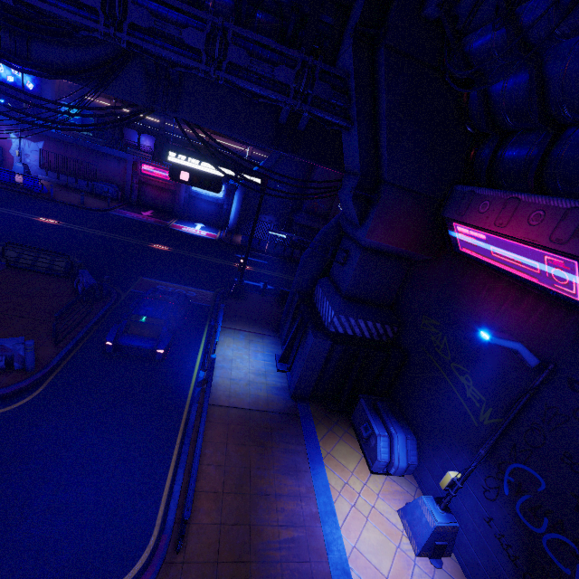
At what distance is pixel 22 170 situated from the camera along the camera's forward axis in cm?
2759

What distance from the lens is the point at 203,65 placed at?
308 inches

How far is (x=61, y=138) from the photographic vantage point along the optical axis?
90.7 feet

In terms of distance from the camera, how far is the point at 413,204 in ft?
30.1

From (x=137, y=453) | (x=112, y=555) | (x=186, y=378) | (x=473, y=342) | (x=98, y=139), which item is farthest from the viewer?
(x=98, y=139)

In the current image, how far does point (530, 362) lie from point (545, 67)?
5966 millimetres

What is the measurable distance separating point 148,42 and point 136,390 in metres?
10.2

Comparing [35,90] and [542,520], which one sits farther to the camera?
[35,90]

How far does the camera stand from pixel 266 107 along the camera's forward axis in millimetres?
11711

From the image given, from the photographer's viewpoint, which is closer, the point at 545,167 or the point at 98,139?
the point at 545,167

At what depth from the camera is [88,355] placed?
1038 cm

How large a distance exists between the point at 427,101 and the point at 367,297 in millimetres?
6225

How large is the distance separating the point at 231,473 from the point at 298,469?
1.99 metres

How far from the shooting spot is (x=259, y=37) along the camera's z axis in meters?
7.74

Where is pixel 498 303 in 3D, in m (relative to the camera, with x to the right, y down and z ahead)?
(5.75, 0.39, 7.95)

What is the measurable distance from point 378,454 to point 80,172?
35.6 meters

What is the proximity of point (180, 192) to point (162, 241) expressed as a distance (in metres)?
10.0

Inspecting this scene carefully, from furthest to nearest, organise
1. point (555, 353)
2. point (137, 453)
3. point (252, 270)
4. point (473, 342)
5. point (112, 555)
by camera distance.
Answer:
point (252, 270) → point (473, 342) → point (137, 453) → point (555, 353) → point (112, 555)

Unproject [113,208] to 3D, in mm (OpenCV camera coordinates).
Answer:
(-16553, -7617, 27234)

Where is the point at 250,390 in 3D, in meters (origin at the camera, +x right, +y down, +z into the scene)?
(-1.48, 3.79, 10.88)

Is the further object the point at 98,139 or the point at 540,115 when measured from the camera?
the point at 98,139

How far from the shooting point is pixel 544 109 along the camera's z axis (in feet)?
20.1

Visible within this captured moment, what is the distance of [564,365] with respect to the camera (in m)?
6.21
